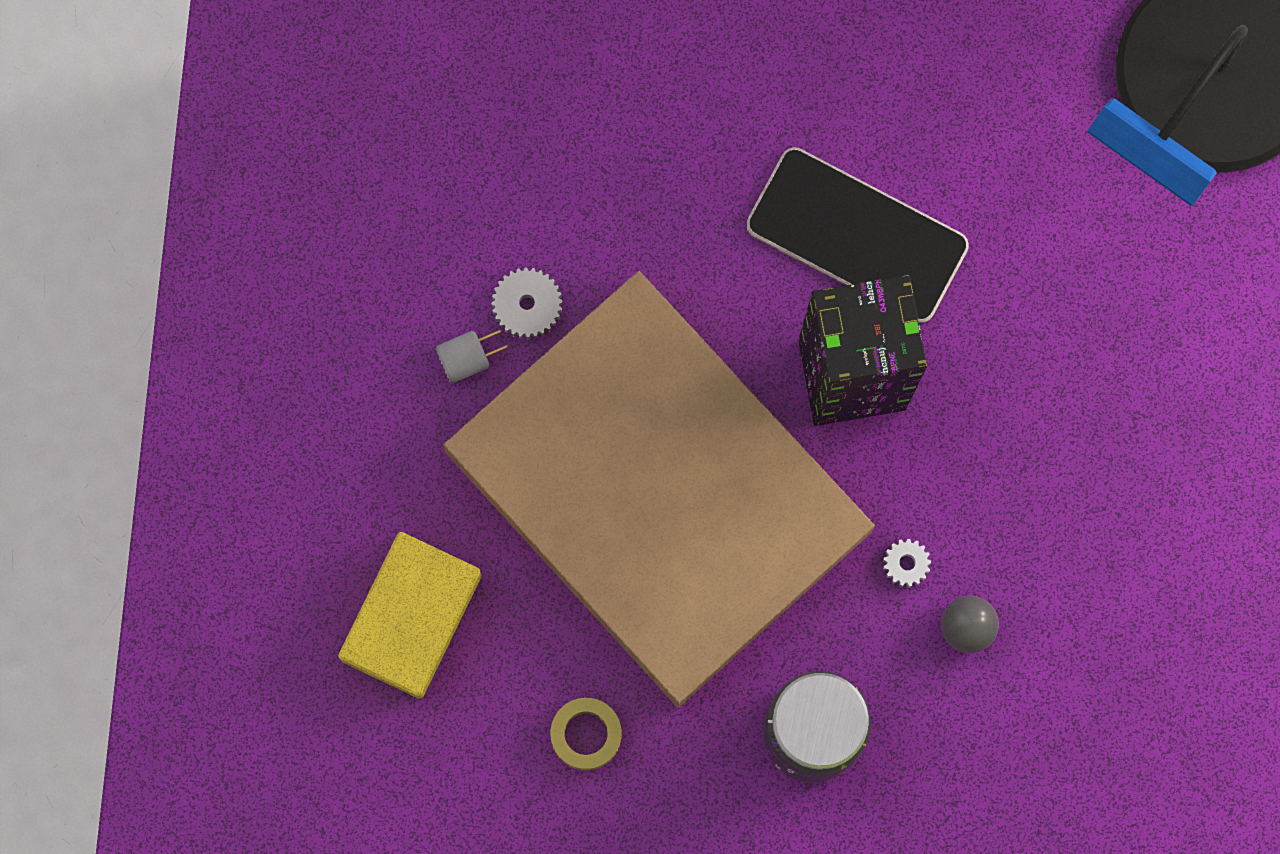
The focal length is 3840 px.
So how long's the sponge located at (x=410, y=615) (m)? No need to be exact. -> 0.1 m
Quick check: the sponge located at (x=410, y=615) wider than 0.1 m? -> nope
how far away is the gear located at (x=912, y=553) from the camera in this shot
I need it in m. No need to be exact. -> 2.9 m
How far does the box located at (x=658, y=488) lie from the point of view of this shot (m)? No need to be exact. -> 2.8 m
